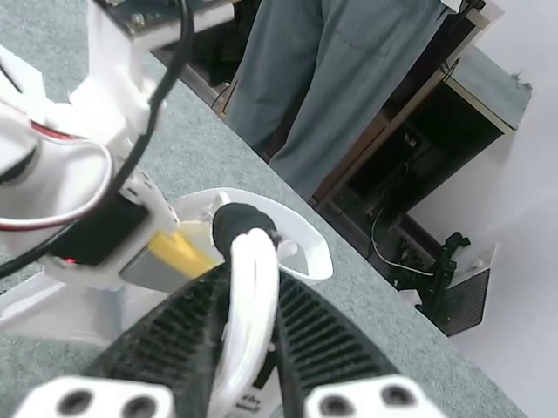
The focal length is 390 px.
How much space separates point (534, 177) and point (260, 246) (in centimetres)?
156.7

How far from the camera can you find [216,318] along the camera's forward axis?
104 mm

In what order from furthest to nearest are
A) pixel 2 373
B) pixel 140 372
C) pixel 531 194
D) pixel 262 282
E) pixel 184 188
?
1. pixel 531 194
2. pixel 184 188
3. pixel 2 373
4. pixel 262 282
5. pixel 140 372

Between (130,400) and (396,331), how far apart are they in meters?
0.502

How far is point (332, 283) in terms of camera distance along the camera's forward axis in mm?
526

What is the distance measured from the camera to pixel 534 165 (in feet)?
4.582

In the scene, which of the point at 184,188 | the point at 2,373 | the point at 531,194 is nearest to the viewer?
the point at 2,373

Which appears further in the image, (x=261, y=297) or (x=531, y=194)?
(x=531, y=194)

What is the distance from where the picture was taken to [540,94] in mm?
1366

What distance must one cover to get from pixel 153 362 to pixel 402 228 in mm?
1833

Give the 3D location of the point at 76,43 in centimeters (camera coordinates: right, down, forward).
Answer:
(-30.4, -24.2, 57.2)

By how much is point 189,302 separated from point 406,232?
5.940 feet

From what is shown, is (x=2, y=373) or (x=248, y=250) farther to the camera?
(x=2, y=373)

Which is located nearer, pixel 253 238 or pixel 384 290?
pixel 253 238

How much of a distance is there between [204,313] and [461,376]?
53.7cm

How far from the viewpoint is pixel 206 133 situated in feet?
1.929

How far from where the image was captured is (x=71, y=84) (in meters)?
0.527

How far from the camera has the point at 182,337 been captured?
9.2cm

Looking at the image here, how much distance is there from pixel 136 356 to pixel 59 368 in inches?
12.68

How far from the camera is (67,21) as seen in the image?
592 mm

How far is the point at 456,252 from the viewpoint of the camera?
65.29 inches

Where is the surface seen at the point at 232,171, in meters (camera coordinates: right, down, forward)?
(-0.077, -0.055, 0.566)

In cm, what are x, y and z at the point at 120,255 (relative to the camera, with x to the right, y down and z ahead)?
(-8.4, 2.4, 20.1)
